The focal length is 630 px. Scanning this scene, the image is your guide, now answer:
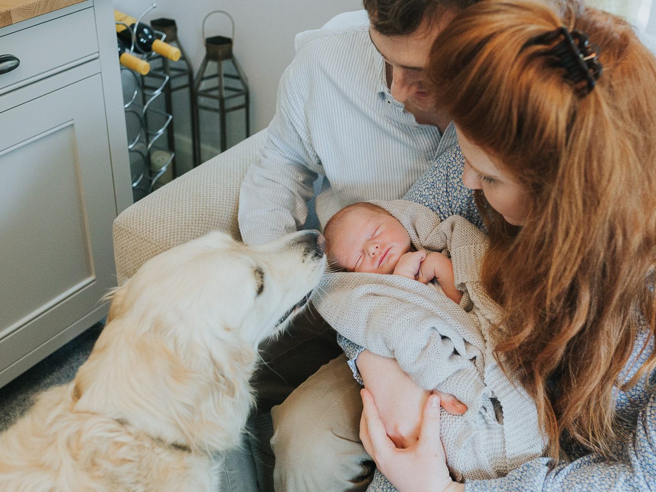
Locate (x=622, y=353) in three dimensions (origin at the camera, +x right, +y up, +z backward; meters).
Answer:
(0.41, -0.15, -0.88)

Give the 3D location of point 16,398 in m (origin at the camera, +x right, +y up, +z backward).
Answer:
(-0.88, -0.43, -1.80)

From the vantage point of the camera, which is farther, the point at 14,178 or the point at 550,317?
the point at 14,178

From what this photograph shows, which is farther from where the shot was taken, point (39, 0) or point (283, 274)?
point (39, 0)

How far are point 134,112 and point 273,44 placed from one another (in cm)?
57

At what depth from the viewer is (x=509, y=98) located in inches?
28.7

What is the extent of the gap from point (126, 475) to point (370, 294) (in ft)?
1.57

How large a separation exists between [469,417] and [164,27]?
6.07 ft

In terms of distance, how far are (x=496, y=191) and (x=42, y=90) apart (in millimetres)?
1128

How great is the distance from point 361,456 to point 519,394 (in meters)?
0.30

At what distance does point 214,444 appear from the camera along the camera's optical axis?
960 millimetres

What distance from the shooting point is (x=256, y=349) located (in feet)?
3.41

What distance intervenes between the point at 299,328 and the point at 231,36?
4.43 feet

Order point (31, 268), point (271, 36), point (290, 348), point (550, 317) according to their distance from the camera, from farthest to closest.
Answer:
point (271, 36) → point (31, 268) → point (290, 348) → point (550, 317)

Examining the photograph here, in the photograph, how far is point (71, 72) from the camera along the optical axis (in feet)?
5.06

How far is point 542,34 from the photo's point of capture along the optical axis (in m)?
0.72

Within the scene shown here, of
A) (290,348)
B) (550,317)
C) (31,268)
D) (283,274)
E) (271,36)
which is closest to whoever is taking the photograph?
(550,317)

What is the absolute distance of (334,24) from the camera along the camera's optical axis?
143 cm

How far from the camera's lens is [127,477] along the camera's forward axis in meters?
0.88

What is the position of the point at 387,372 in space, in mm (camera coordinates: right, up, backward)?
(99, -210, -1042)

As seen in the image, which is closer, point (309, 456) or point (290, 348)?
point (309, 456)

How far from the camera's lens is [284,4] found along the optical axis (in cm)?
210

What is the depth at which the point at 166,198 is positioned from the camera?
1335mm
